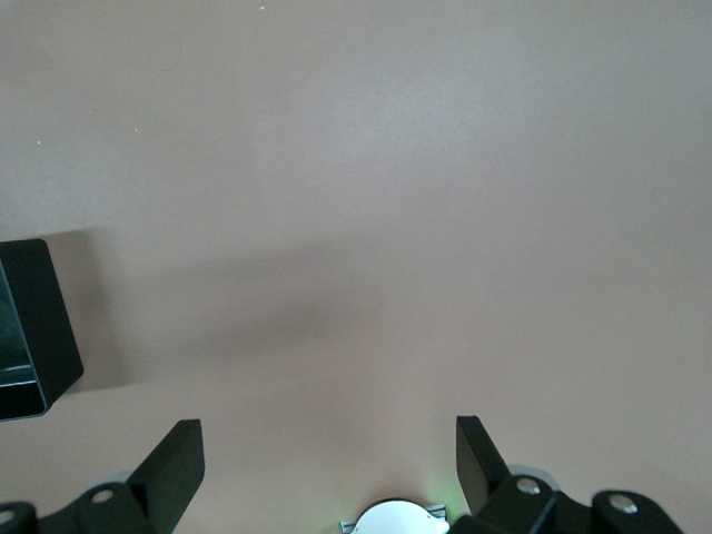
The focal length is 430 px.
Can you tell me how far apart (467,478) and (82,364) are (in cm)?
71.9

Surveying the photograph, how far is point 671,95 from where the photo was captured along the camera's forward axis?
0.600 meters

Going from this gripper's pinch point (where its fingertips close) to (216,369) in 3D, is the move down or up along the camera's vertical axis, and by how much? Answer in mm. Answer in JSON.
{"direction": "down", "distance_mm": 100}

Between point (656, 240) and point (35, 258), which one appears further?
point (656, 240)

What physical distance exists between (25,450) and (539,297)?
0.866 m

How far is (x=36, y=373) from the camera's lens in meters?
0.550

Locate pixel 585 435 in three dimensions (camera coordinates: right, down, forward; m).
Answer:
(0.381, 0.280, 0.716)

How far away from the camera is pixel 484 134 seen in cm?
60.7

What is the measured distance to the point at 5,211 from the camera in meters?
0.617

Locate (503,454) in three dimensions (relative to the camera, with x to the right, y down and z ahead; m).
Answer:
(0.244, 0.313, 0.721)

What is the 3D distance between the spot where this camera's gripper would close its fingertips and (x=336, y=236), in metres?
0.484

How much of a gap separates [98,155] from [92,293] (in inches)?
8.08

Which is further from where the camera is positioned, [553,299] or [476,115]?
[553,299]

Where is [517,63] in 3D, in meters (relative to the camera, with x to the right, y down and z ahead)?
(0.219, -0.282, 0.587)

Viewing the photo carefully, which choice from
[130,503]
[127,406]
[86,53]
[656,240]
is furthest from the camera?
[127,406]

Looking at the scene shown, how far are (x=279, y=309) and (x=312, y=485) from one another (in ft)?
1.038

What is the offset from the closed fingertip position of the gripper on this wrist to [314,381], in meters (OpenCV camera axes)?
(-0.060, 0.119, 0.521)

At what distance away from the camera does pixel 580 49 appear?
0.585 metres

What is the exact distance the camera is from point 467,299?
2.166ft

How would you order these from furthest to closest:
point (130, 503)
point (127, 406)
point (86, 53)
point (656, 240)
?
point (127, 406), point (656, 240), point (86, 53), point (130, 503)

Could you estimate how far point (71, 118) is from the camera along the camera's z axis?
23.27 inches

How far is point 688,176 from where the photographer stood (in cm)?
62.4

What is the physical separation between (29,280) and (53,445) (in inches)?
12.38

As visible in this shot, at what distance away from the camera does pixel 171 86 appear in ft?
1.917

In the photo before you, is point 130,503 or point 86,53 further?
point 86,53

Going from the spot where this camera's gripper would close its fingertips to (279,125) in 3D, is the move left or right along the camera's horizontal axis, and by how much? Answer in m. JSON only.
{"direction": "left", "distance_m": 0.099}

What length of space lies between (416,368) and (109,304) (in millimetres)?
484
